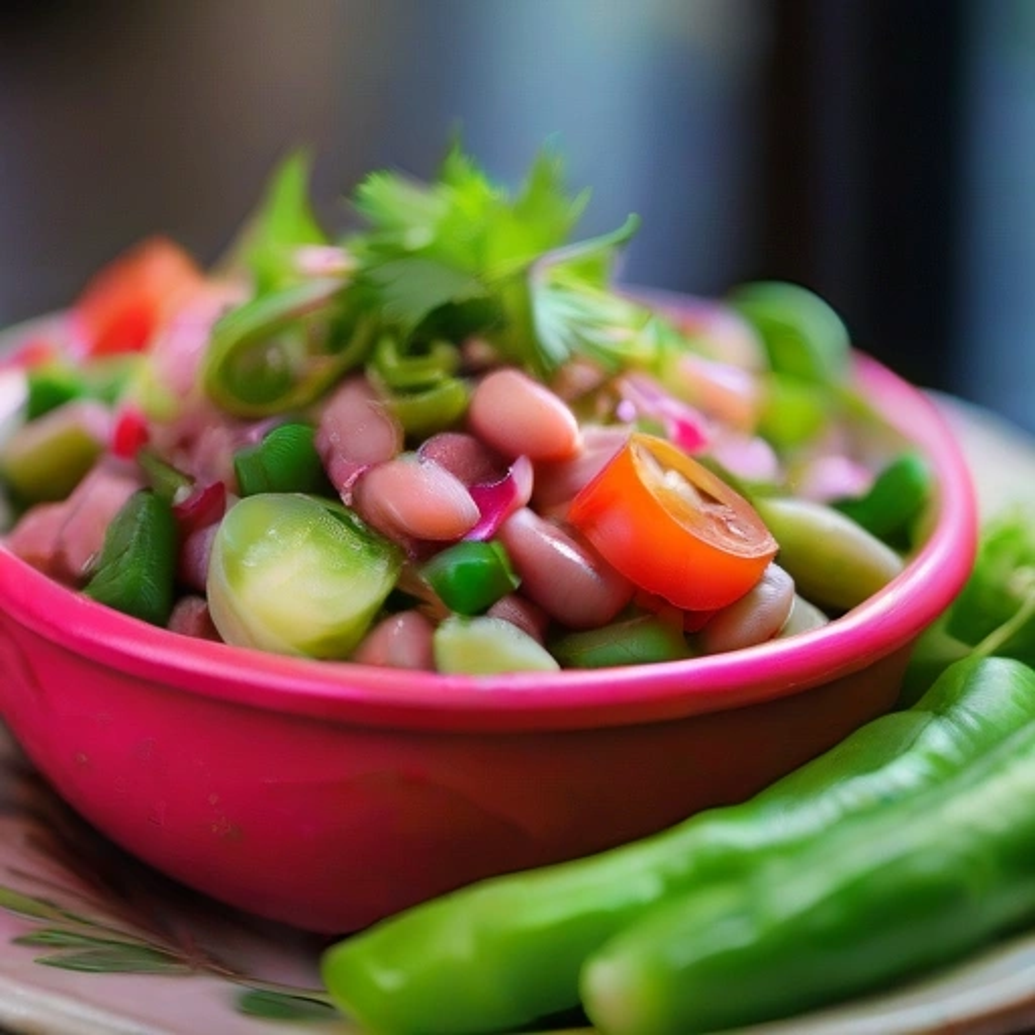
the pinto bean @ (562, 573) major axis length: 0.017 meters
required jaw opening for the pinto bean @ (562, 573): 0.009 meters
the chopped green vegetable piece @ (298, 575) - width: 0.021 meters
sensor-to-pinto bean @ (562, 573) distance: 0.270 meters
